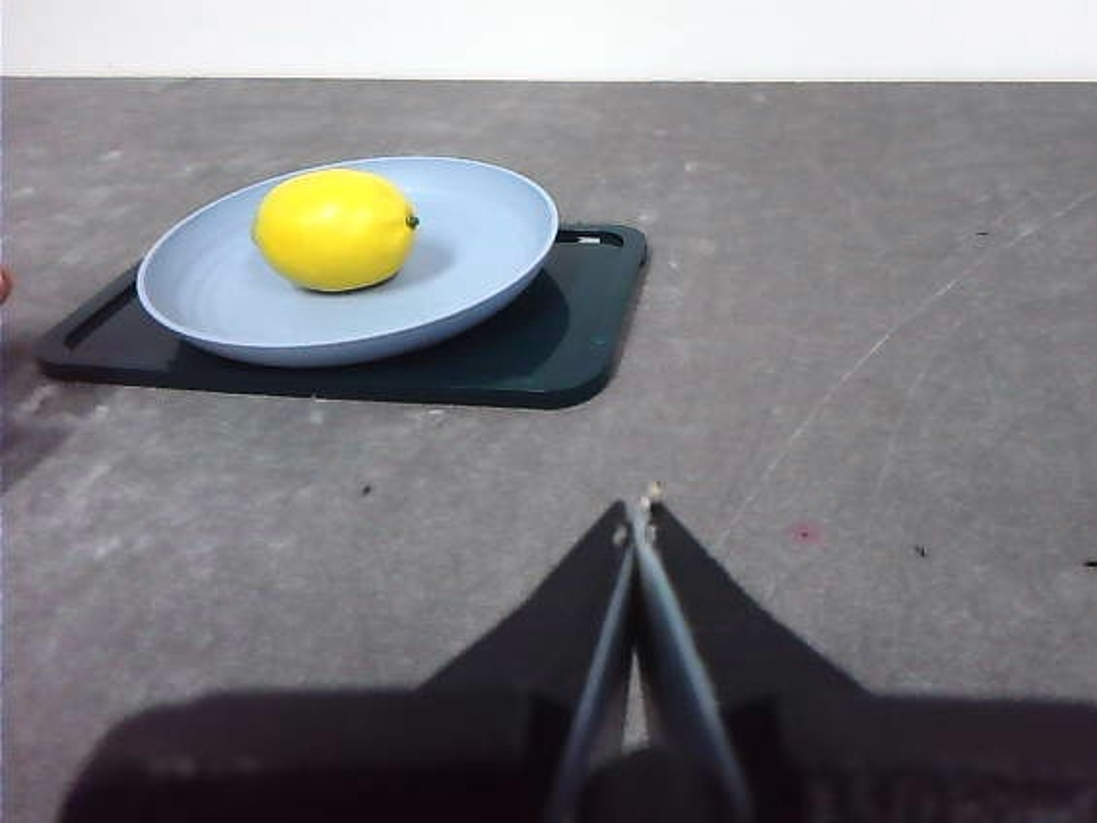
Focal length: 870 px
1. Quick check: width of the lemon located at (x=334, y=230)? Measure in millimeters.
about 72 mm
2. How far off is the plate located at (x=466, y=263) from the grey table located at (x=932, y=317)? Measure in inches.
about 9.1 in
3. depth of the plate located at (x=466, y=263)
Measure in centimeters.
about 45.1 cm
